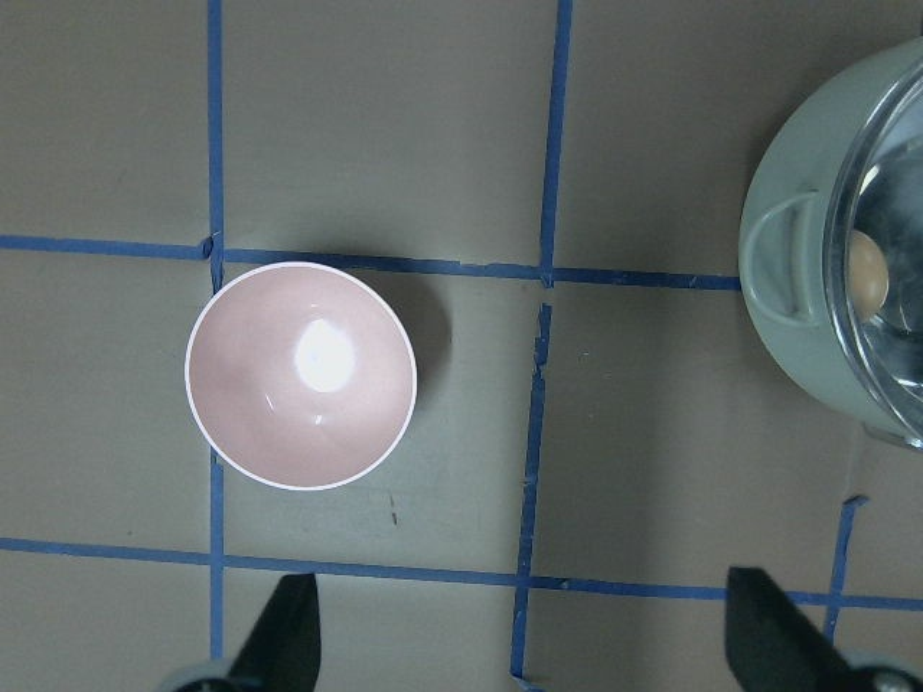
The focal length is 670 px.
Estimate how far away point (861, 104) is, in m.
0.349
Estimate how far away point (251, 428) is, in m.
0.460
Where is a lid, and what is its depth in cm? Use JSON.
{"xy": [873, 244], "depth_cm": 40.4}
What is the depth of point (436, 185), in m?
0.473
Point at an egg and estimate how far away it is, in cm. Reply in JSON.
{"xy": [867, 277], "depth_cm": 39.5}
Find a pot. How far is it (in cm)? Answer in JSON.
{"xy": [831, 224], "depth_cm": 34.1}
